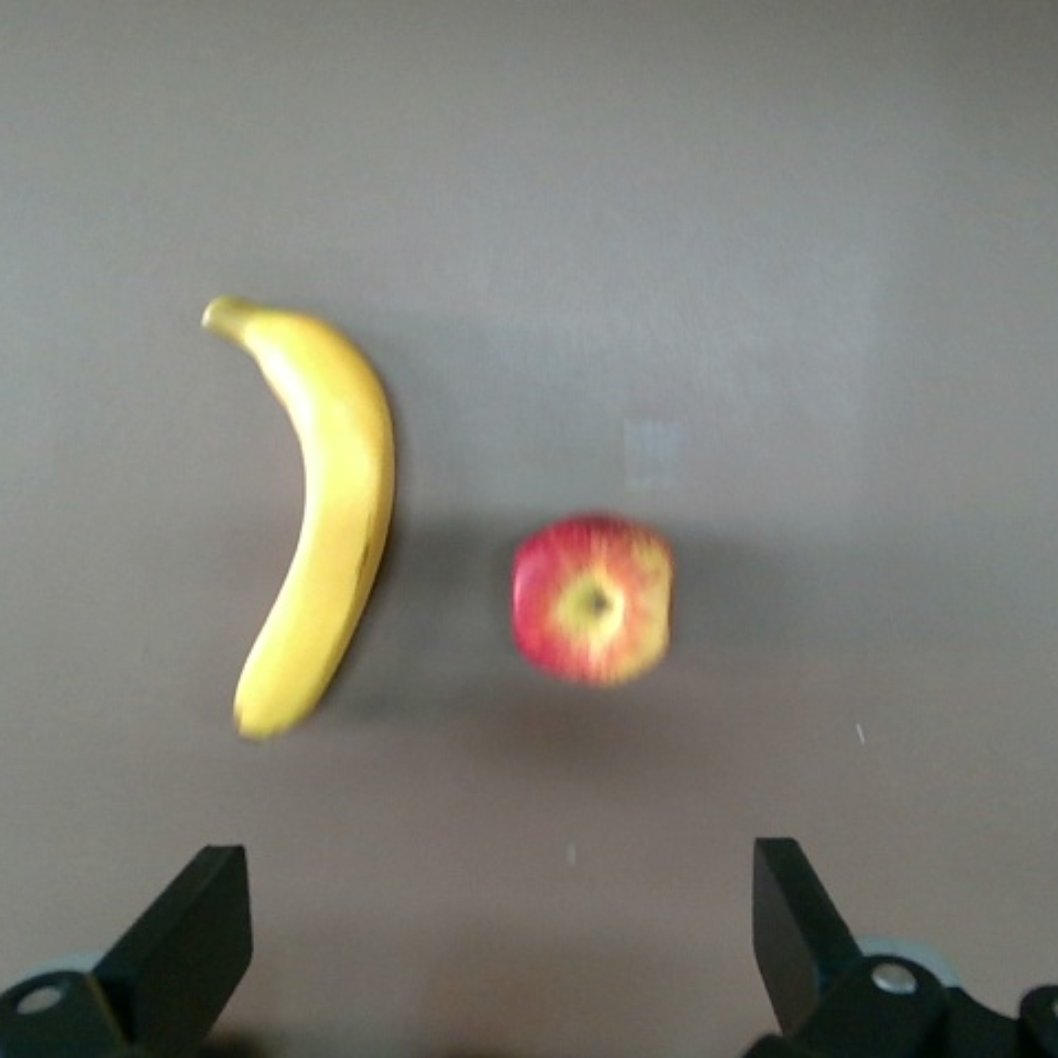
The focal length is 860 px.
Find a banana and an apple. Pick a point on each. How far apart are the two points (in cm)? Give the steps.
Banana: pixel (329, 391), depth ~ 34.3 cm
Apple: pixel (594, 571), depth ~ 33.3 cm
Offset in the image plane ~ 12.8 cm
Depth offset = 34.3 - 33.3 = 1.0 cm
Distance = sqrt(offset in the image plane**2 + depth offset**2) = sqrt(12.8**2 + 1.0**2) = 12.8 cm
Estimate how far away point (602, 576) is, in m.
0.333
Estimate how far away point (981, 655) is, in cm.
37.9
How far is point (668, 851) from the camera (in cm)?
39.5
